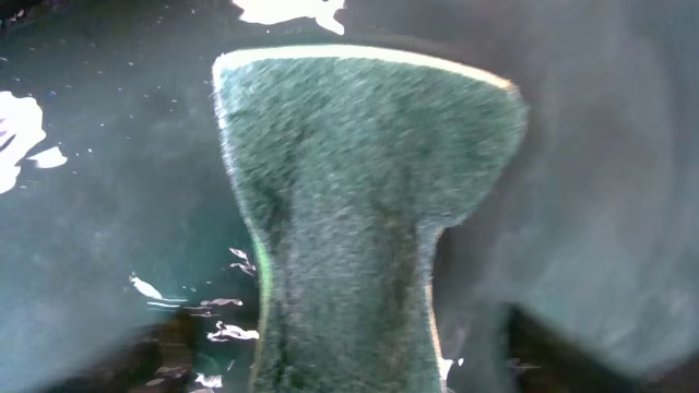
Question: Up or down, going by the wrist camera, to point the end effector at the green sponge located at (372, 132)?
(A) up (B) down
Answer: A

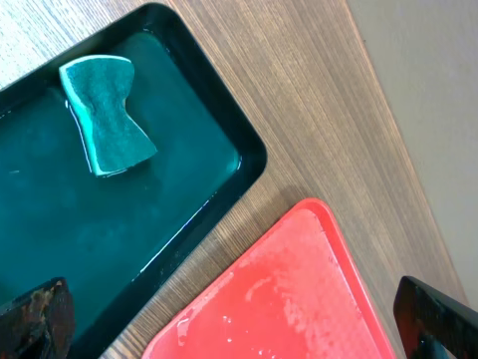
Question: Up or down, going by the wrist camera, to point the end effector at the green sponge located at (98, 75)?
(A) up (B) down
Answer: A

